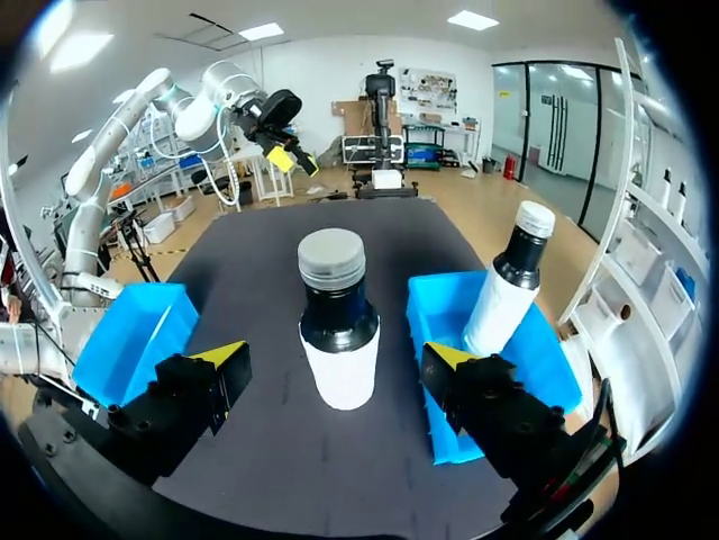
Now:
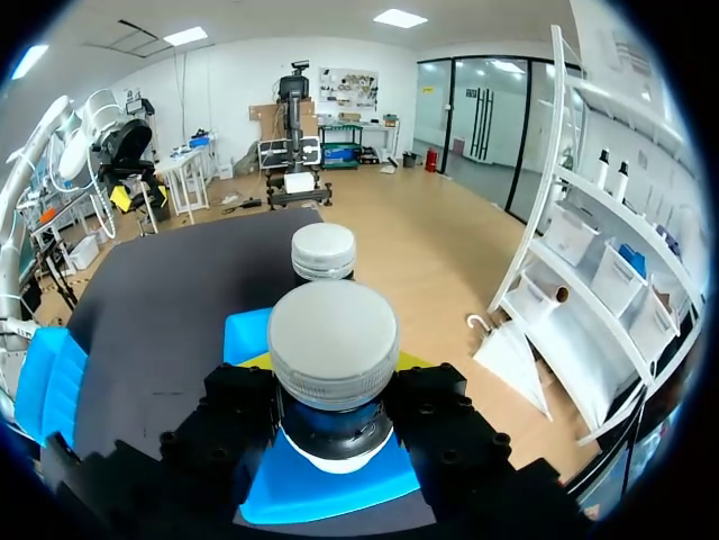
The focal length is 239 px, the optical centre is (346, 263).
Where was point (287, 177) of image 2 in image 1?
[374, 173]
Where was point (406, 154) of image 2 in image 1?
[485, 159]
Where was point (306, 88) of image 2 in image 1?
[392, 87]
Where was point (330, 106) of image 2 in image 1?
[412, 106]
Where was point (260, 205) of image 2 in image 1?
[346, 198]
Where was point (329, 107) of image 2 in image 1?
[411, 107]
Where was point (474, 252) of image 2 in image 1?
[549, 264]
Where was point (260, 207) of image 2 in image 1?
[347, 199]
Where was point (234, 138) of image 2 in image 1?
[316, 132]
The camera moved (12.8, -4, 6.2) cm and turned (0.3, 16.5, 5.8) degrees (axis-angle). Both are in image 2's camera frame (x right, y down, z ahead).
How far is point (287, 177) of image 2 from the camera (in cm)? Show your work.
In image 1: (374, 173)
Lens distortion: small
Corrected for the turn = (374, 173) rotated by (-0.3, -16.5, -5.8) degrees = (295, 174)
Disparity in x = 295 - 287 = 8 px, too small to triangulate
Estimated depth ≈ 228.8 cm
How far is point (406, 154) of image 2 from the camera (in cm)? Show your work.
In image 1: (485, 159)
Lens distortion: too large to triangulate
Estimated depth ≈ 390.4 cm
